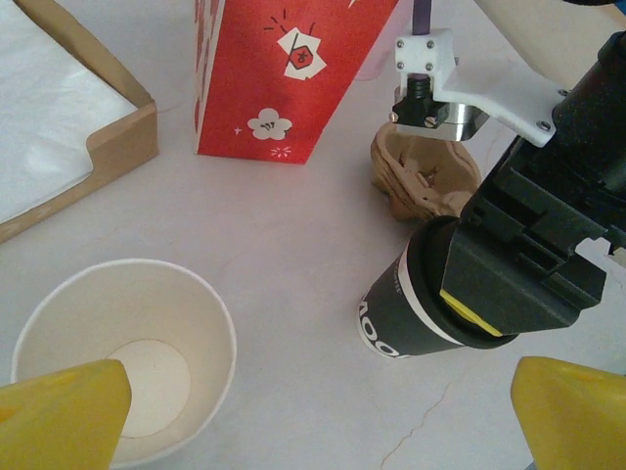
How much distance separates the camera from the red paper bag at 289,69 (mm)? Close to 281 millimetres.
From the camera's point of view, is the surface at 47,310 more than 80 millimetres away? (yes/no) Yes.
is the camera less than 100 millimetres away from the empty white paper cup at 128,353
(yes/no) No.
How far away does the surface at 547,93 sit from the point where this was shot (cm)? The surface at 547,93 sits about 17.0 centimetres away.
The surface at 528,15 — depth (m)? 0.706 metres.
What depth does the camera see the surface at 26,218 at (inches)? Roughly 10.5 inches.
